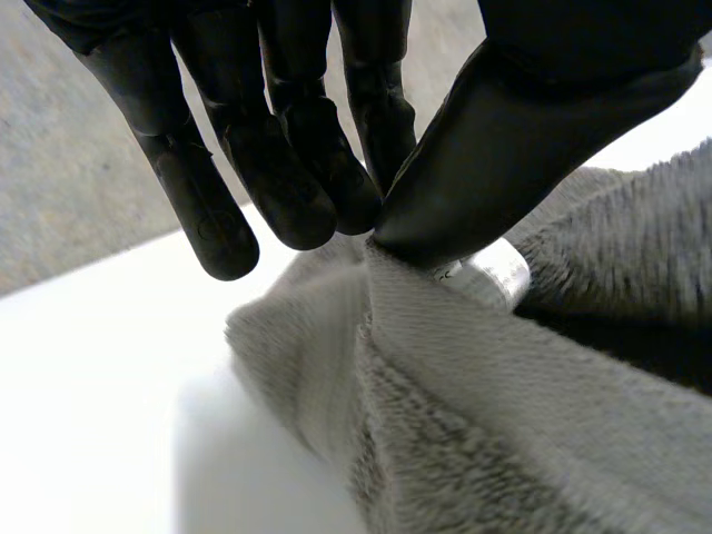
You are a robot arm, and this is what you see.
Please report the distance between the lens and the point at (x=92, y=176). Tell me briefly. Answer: Along the camera's viewing axis, the point at (x=92, y=176) is 19.9 inches out.
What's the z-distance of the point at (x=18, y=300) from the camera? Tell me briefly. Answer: From the lens, the point at (x=18, y=300) is about 18.3 inches away.
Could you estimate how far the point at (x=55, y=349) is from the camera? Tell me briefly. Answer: The camera is separated from the point at (x=55, y=349) by 12.4 inches.
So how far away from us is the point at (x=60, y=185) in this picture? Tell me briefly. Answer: Relative to the camera, the point at (x=60, y=185) sits at a depth of 19.5 inches.
